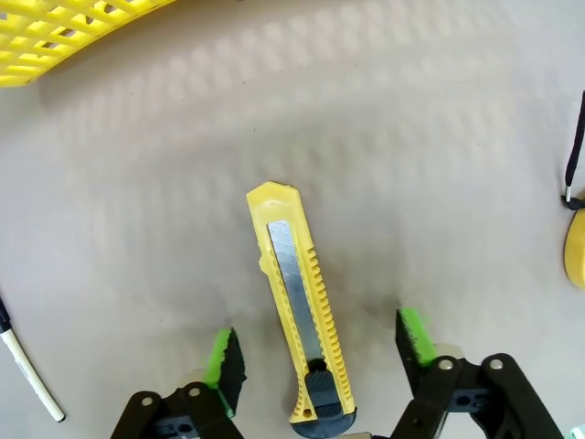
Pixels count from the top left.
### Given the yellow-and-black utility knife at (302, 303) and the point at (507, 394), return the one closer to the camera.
point at (507, 394)

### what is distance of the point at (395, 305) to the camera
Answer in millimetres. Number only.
152

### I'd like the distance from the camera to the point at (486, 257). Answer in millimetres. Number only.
144

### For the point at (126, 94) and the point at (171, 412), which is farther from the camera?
point at (126, 94)

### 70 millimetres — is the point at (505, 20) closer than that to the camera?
No

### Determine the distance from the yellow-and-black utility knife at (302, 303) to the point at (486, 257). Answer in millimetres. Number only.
94

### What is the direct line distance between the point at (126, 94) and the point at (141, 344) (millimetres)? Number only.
136

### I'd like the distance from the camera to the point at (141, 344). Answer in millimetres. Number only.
169

